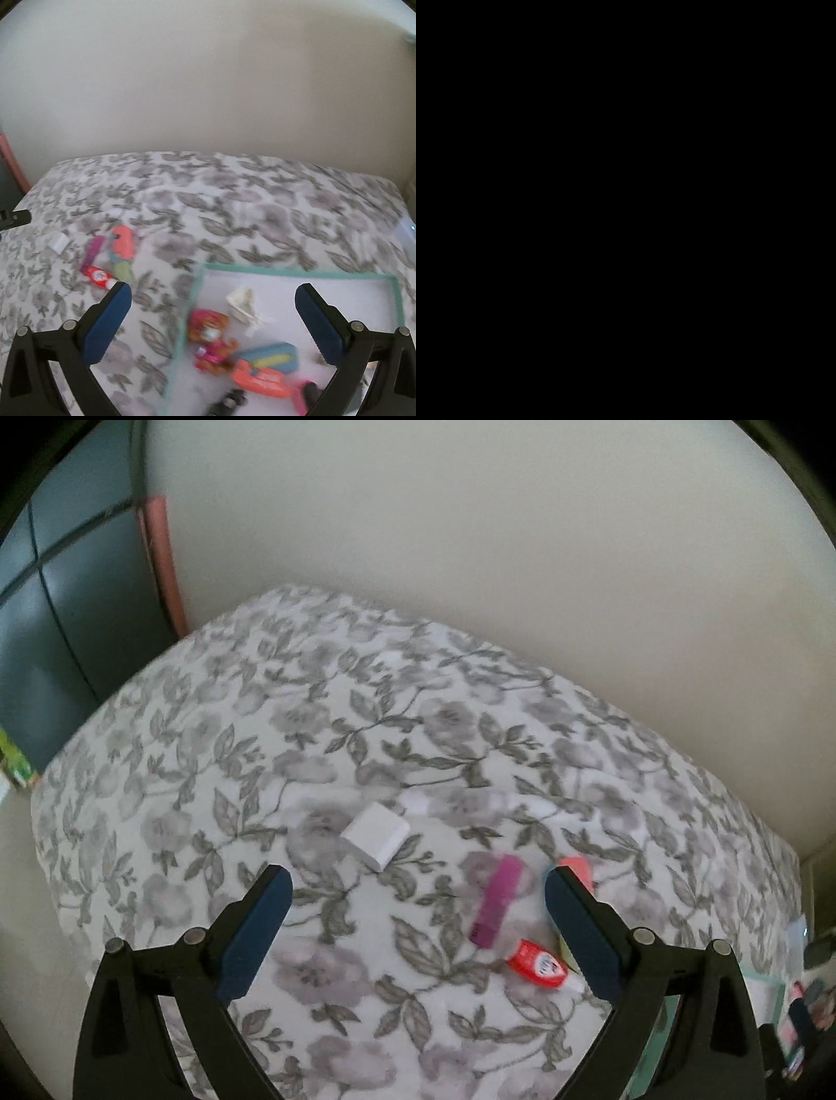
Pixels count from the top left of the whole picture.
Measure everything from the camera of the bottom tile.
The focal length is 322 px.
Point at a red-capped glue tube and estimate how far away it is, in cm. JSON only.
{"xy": [538, 964], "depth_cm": 19.8}
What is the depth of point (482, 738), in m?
0.343
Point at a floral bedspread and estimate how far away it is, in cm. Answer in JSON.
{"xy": [366, 734], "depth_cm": 33.4}
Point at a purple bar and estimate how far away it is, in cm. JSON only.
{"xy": [495, 908], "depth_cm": 23.3}
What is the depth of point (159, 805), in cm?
26.2
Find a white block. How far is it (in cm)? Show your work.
Position in the image: (375, 835)
Opposite edges: (356, 816), (397, 852)
Apparent size = √((397 - 356)² + (852 - 816)²) = 55 px
True size ≈ 4.3 cm
Distance = focal length × true size / apparent size = 322 × 4.3 / 55 = 25.2 cm
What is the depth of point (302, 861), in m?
0.250
